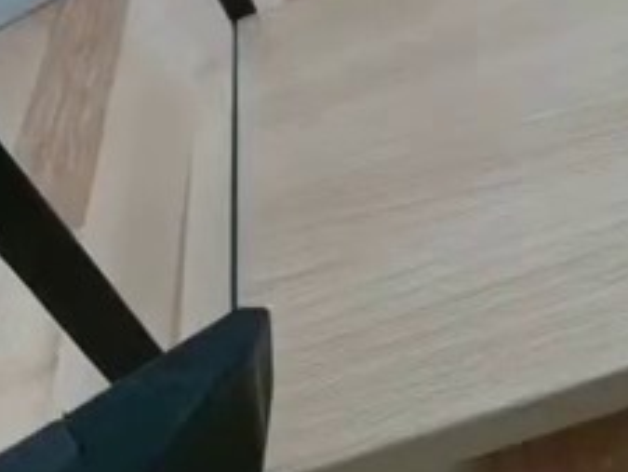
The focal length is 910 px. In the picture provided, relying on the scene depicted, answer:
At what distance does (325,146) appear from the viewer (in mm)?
256

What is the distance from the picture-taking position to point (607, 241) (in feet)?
0.628

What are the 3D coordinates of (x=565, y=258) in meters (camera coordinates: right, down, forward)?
(0.054, 0.005, 0.192)

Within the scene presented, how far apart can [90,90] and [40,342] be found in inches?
6.36

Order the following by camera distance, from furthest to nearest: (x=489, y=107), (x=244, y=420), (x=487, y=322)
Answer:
1. (x=489, y=107)
2. (x=487, y=322)
3. (x=244, y=420)

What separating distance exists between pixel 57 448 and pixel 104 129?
0.347 m

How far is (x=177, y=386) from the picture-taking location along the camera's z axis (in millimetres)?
85

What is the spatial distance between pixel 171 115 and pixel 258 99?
0.114 meters

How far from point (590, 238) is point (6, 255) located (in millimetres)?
118

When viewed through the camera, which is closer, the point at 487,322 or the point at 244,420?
the point at 244,420

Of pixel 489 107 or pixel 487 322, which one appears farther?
pixel 489 107

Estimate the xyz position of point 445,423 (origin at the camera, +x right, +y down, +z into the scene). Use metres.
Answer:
(0.026, 0.036, 0.176)

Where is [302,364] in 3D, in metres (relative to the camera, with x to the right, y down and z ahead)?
(-0.002, 0.028, 0.201)

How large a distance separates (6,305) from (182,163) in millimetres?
83

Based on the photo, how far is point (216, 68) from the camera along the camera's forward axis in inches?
16.17

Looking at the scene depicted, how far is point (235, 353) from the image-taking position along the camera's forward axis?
9.3 cm

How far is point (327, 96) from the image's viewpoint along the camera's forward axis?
27.4 centimetres

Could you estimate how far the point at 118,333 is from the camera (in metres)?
0.153

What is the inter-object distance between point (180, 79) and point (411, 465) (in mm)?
271

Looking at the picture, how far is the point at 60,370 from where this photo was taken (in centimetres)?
30.4

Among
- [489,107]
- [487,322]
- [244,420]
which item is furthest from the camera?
[489,107]

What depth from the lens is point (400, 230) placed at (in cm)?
21.9
